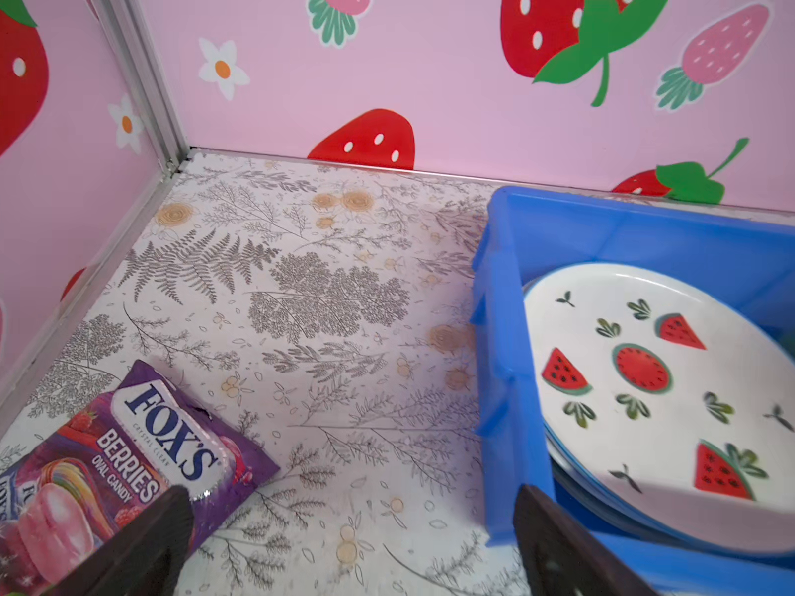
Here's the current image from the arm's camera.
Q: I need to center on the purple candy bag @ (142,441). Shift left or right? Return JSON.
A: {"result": "left"}
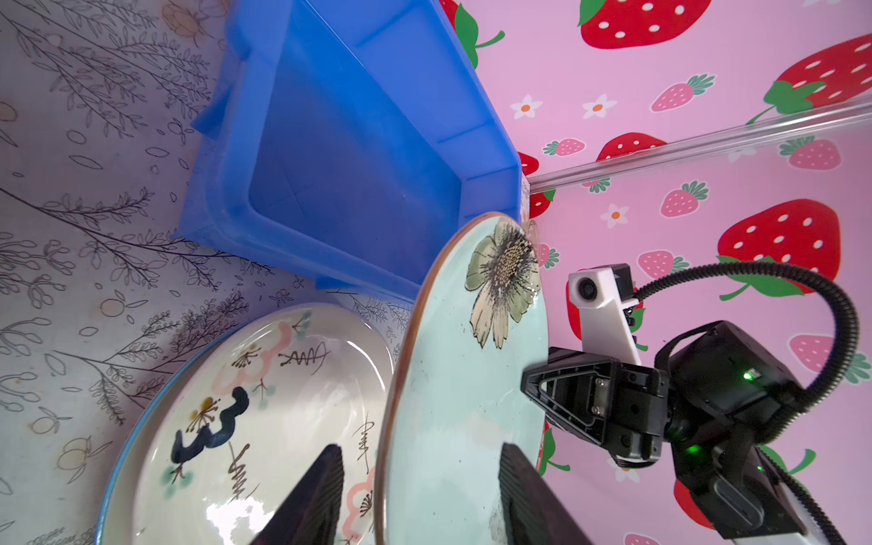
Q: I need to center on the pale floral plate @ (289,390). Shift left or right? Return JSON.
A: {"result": "left"}
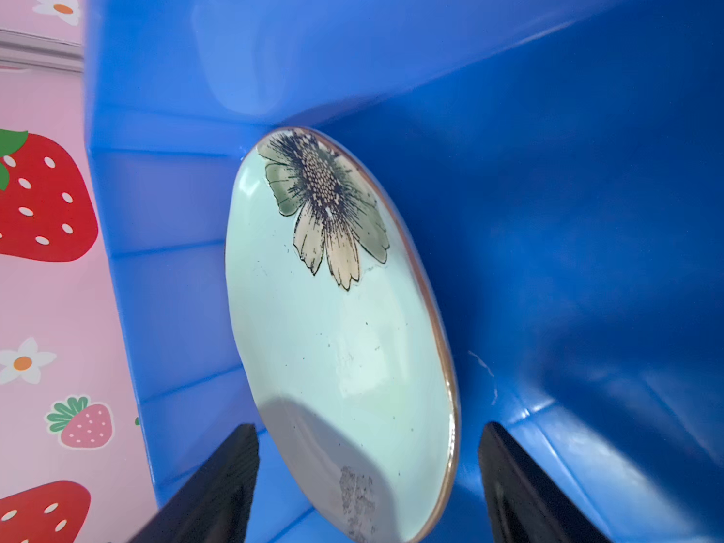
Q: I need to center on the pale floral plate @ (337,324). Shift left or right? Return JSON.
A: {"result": "left"}
